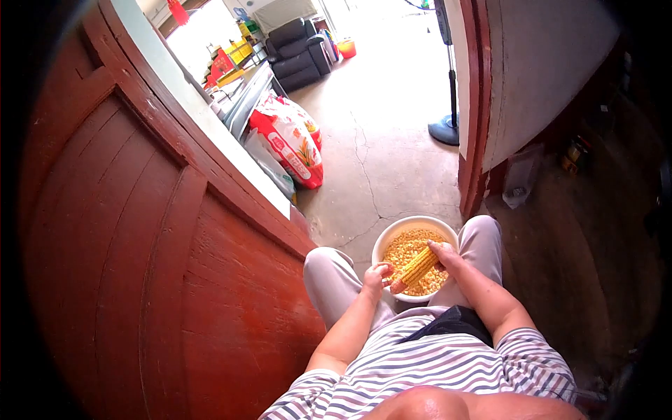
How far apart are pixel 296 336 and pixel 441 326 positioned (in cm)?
47.3

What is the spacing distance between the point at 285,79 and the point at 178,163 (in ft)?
9.248

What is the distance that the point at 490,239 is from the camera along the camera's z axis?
18.42 inches

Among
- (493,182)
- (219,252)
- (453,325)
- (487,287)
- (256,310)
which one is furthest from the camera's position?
(493,182)

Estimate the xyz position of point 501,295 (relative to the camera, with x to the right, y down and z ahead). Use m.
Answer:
(0.312, 0.171, 0.325)

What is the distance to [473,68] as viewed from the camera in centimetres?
41.1

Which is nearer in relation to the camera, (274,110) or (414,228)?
(414,228)

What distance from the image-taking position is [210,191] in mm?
448

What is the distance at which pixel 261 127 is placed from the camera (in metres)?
0.974

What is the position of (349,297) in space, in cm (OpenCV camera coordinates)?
(0.6, 23.0, 53.4)

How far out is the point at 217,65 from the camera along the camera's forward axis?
1844mm

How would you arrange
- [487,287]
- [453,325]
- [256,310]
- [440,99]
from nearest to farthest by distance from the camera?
[453,325], [487,287], [256,310], [440,99]

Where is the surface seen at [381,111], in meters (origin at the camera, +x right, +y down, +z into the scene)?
(0.298, -0.842, 1.683)

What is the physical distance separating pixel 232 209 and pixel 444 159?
1.178m

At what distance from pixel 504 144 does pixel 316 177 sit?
1.076m

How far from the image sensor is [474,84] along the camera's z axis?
453 mm

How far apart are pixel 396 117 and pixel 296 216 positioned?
1.127 metres

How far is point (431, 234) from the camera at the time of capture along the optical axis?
0.710 m

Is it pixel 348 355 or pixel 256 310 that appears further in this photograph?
pixel 256 310

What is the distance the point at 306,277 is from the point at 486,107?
70.2 cm

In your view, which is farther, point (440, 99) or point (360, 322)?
point (440, 99)

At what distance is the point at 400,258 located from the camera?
688 mm

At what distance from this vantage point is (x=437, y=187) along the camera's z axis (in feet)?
3.702
